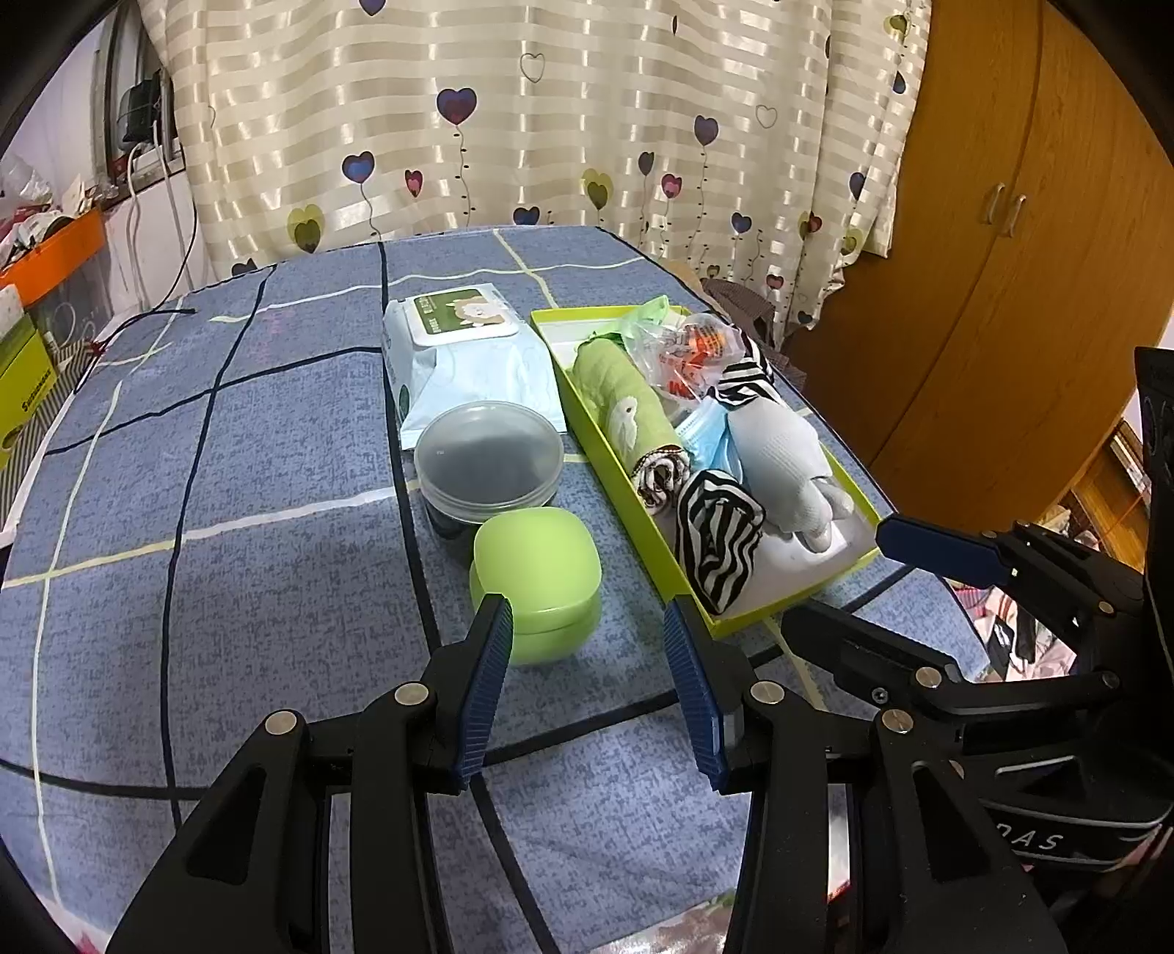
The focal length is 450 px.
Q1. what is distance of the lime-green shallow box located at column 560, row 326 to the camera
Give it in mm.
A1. 364 millimeters

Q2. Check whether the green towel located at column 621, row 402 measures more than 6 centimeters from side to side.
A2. no

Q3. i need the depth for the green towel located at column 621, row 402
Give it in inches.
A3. 10.0 inches

